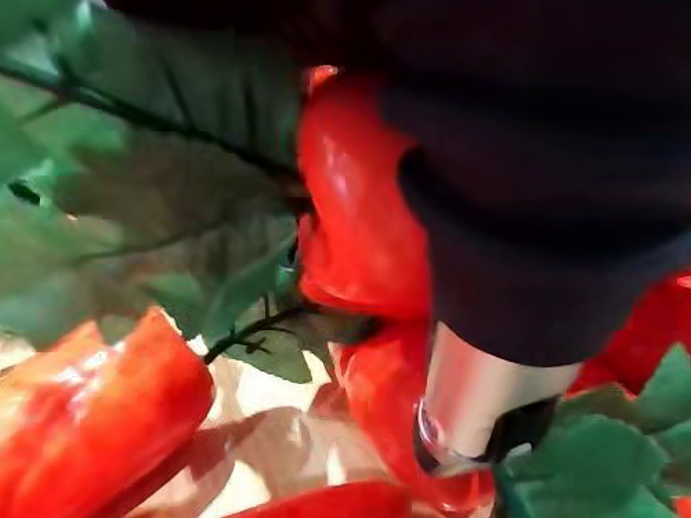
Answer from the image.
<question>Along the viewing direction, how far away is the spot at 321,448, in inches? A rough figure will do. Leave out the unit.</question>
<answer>5</answer>
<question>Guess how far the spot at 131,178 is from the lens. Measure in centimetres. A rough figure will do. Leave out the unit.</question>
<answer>7</answer>
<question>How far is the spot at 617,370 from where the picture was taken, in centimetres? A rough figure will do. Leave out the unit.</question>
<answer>12</answer>
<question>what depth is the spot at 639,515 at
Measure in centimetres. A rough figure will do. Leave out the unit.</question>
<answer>8</answer>
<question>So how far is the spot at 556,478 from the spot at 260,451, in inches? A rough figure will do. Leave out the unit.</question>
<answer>4</answer>
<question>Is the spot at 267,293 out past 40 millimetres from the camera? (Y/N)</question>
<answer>Y.</answer>
